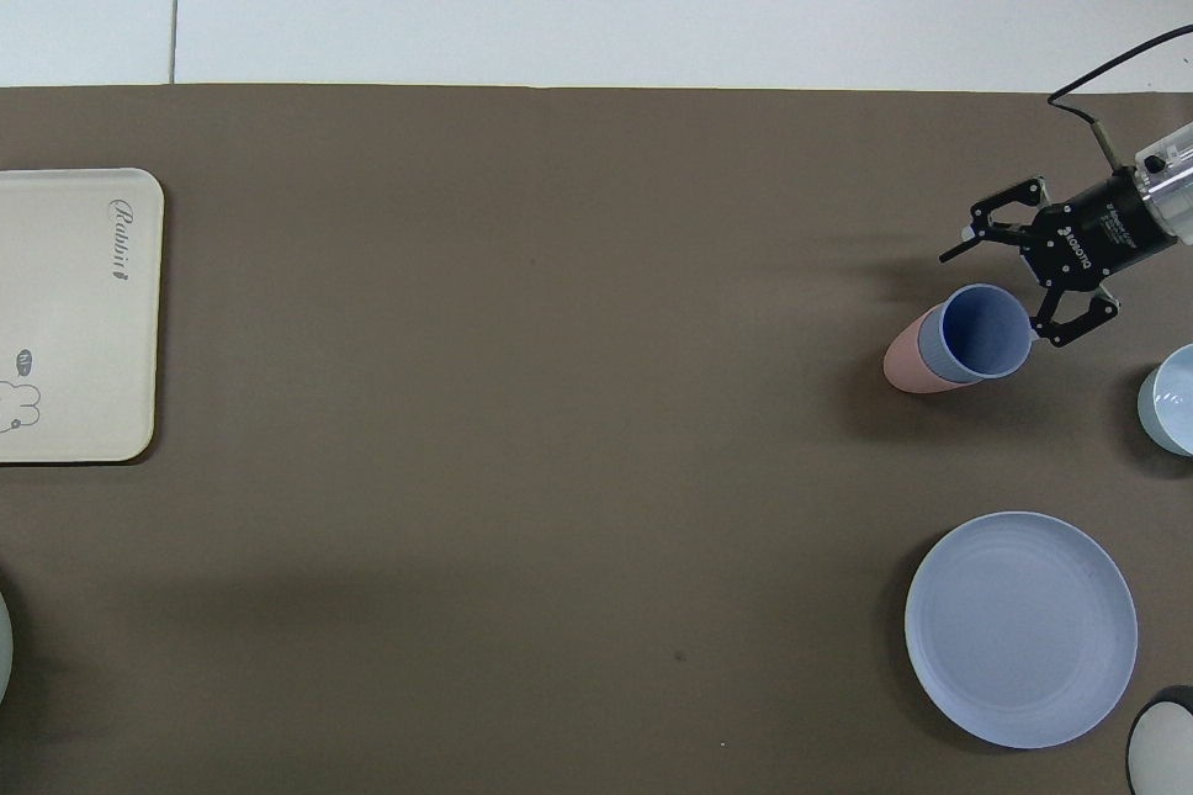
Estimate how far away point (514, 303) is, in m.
0.878
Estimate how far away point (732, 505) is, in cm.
84.9
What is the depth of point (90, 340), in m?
0.865
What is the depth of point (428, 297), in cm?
87.8
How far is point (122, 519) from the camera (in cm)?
84.3
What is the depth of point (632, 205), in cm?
88.6
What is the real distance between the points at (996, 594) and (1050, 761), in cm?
16.5
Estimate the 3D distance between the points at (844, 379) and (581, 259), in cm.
29.9
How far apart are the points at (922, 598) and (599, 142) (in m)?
0.569
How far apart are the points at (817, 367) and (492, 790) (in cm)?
53.4
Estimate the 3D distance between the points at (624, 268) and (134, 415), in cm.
52.1
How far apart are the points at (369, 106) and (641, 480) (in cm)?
48.7
